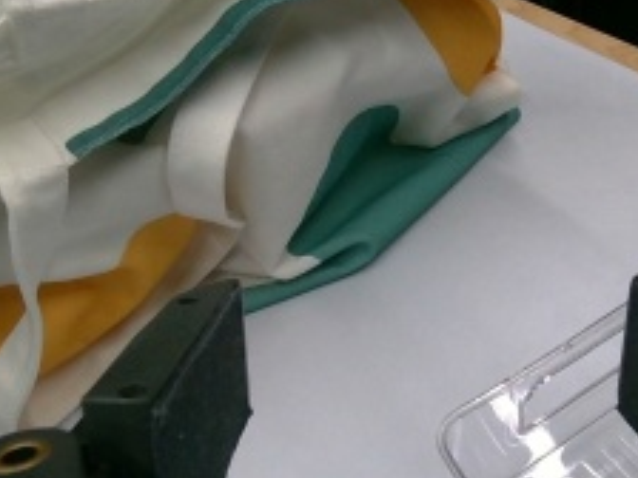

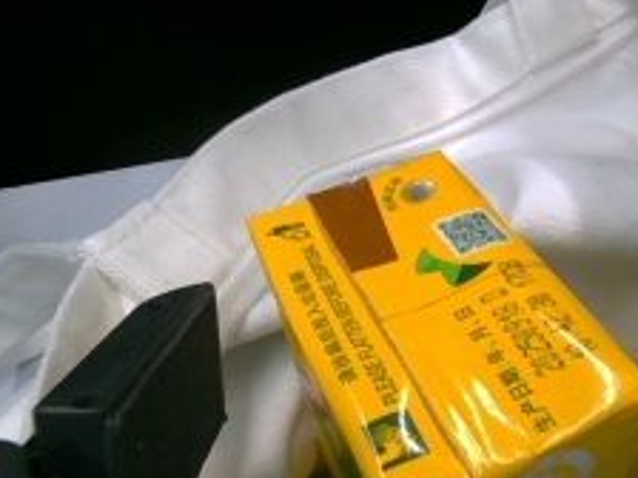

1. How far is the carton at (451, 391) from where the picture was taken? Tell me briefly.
7.7 centimeters or so.
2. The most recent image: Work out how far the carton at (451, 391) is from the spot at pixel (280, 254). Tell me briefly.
Roughly 3.7 centimeters.
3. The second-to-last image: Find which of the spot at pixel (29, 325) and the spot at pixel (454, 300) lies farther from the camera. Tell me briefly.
The spot at pixel (454, 300).
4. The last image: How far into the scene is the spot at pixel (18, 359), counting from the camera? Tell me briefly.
Around 24.6 centimeters.
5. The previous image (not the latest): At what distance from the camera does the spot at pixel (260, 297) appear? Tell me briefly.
32.6 centimeters or so.
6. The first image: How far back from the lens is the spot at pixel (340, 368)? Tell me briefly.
Depth: 29.3 centimeters.
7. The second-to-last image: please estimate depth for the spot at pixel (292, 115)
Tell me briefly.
Somewhere near 26.5 centimeters.
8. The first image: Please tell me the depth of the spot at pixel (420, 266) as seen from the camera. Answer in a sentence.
It's 33.3 centimeters away.
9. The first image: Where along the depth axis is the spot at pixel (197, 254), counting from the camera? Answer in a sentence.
The spot at pixel (197, 254) sits about 32.1 centimeters away.
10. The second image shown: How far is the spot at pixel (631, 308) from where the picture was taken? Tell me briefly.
14.3 centimeters.
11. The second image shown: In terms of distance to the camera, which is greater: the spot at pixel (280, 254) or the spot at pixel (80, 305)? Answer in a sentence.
The spot at pixel (80, 305) is more distant.
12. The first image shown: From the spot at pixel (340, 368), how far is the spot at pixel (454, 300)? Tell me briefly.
About 6.9 centimeters apart.
